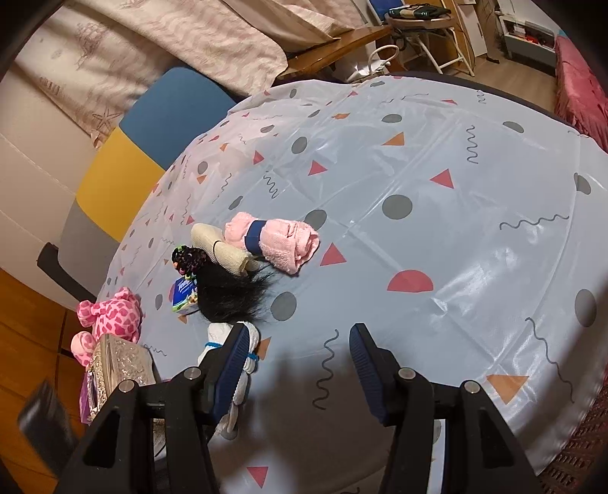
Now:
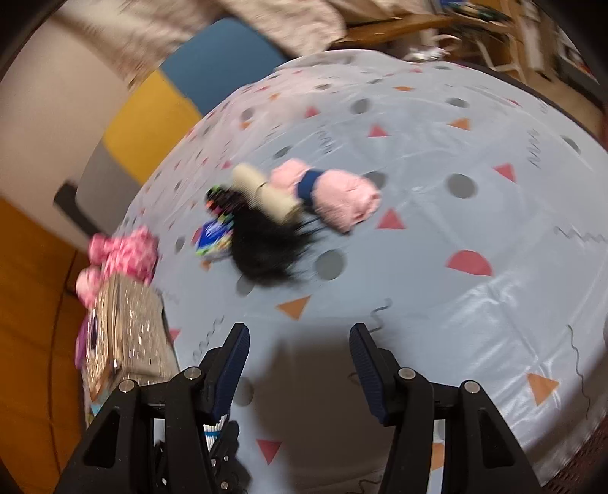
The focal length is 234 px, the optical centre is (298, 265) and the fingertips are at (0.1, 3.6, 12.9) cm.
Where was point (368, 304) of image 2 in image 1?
[321, 336]
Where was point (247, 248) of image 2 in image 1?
[210, 302]
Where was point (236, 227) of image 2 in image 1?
[199, 284]
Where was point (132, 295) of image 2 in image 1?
[123, 353]
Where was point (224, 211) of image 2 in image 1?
[188, 270]
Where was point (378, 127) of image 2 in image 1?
[317, 162]
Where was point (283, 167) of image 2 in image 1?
[233, 221]
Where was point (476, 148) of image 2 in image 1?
[411, 162]
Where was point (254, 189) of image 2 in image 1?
[211, 246]
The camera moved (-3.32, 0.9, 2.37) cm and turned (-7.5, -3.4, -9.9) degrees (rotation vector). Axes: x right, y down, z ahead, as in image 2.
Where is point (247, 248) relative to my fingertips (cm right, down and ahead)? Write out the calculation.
In image 1: (210, 302)
Lens distortion: too large to triangulate
Depth by eye: about 22.0 cm
Right of the camera = (x - centre x) * depth / focal length = (247 - 298) * 22.0 / 234 = -4.8 cm
Down from the camera = (y - centre y) * depth / focal length = (248 - 265) * 22.0 / 234 = -1.6 cm
Offset = (right, down, depth) - fingertips = (-4.8, -1.6, 22.0) - (0.1, 3.6, 12.9) = (-4.9, -5.2, 9.1) cm
Between the fingers? no
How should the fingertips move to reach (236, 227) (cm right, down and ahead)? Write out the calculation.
In image 1: (199, 284)
Lens distortion: too large to triangulate
Depth by eye: about 24.1 cm
Right of the camera: about -6.7 cm
Down from the camera: about -4.1 cm
Offset = (right, down, depth) - fingertips = (-6.7, -4.1, 24.1) - (0.1, 3.6, 12.9) = (-6.8, -7.7, 11.2) cm
Between the fingers? no
